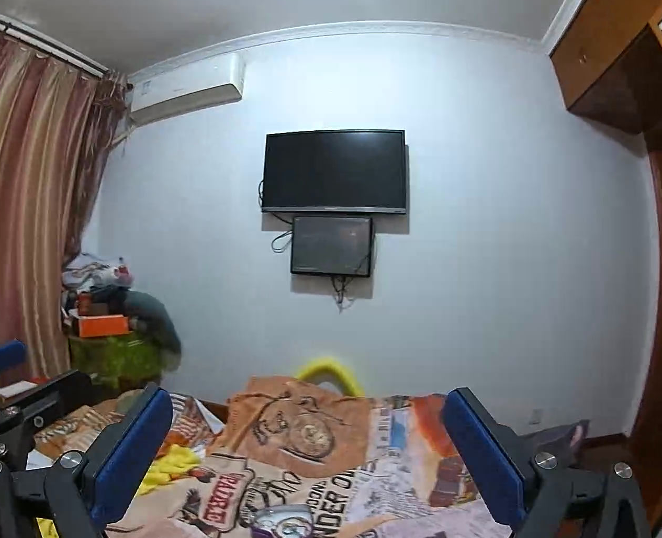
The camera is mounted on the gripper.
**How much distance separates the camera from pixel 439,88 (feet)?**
Approx. 5.1 feet

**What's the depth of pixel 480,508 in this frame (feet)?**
Approx. 1.3 feet

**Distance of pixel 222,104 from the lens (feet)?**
Approx. 5.8 feet

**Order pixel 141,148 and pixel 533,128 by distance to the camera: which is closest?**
Pixel 533,128

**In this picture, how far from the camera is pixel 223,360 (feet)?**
Approx. 5.7 feet

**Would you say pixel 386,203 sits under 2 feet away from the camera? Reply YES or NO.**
NO

